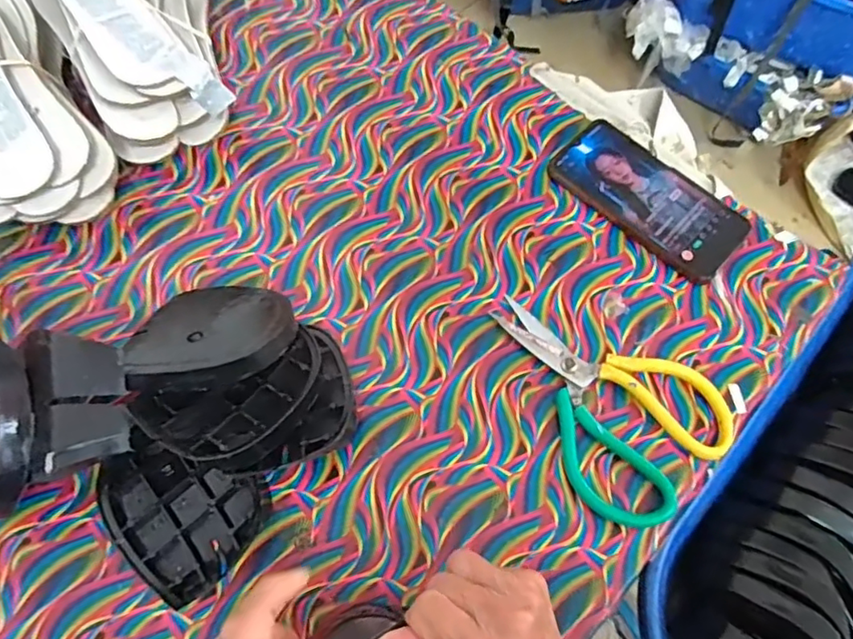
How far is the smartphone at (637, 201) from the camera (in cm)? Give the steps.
Edge pixels: (566, 144), (730, 257)
True size parallel to the image plane ~ 16.4 cm
Size in the image = sqrt((730 - 566)**2 + (257 - 144)**2) = 199 px
Focal length ~ 560 px
Depth = focal length * true size / size in the image = 560 * 16.4 / 199 = 46.2 cm
